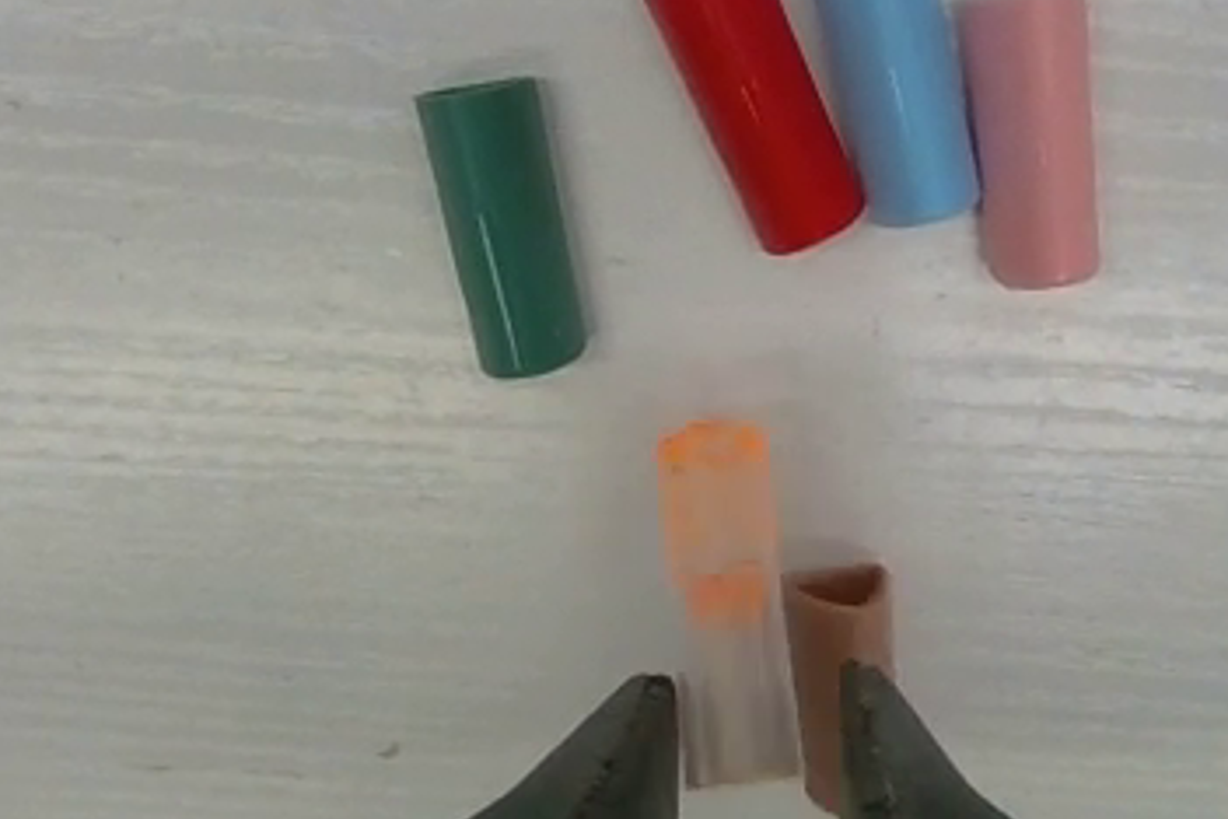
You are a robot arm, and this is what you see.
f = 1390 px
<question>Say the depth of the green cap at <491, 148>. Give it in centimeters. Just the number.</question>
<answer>14.2</answer>
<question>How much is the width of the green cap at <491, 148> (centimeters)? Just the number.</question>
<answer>1.2</answer>
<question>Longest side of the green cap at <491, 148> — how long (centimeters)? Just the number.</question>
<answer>3.1</answer>
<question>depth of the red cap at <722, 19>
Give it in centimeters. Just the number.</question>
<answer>13.8</answer>
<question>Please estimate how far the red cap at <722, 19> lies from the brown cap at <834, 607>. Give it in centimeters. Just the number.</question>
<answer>6.8</answer>
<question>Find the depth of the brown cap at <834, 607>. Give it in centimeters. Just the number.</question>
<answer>16.6</answer>
